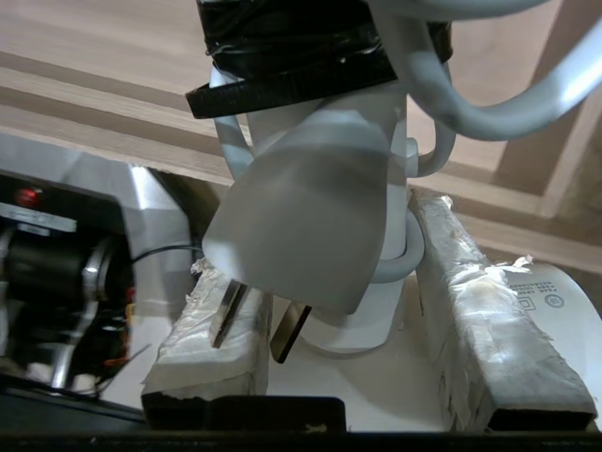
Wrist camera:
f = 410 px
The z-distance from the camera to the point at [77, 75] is 48.6cm.
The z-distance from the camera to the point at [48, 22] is 46.7cm.
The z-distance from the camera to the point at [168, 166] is 31.4cm.
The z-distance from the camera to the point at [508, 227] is 33.5cm.
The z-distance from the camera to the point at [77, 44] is 47.3cm.
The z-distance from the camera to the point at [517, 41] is 44.4cm.
